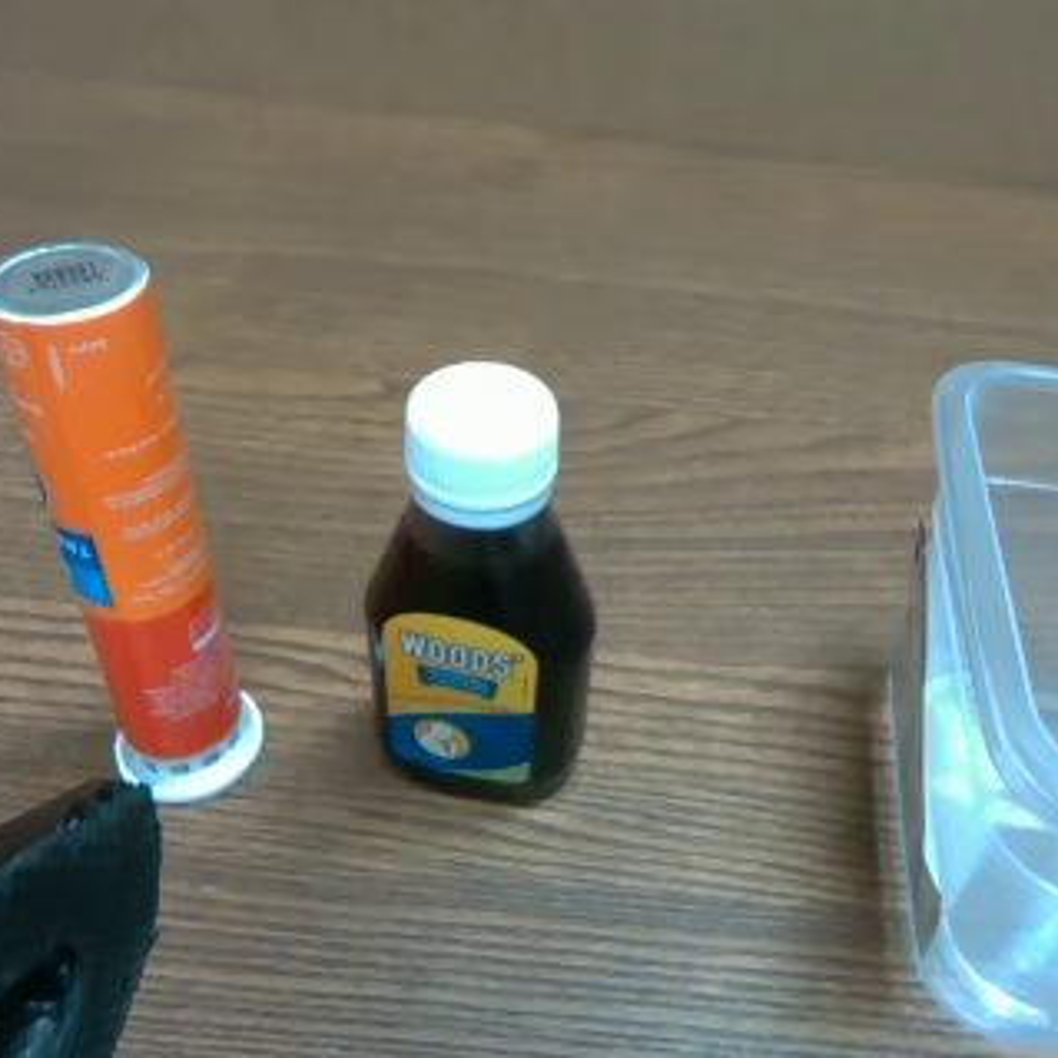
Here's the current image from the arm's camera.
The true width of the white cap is one inch.
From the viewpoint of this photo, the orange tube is eight inches away.
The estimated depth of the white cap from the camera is eight inches.
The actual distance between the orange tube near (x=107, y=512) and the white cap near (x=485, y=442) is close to three inches.
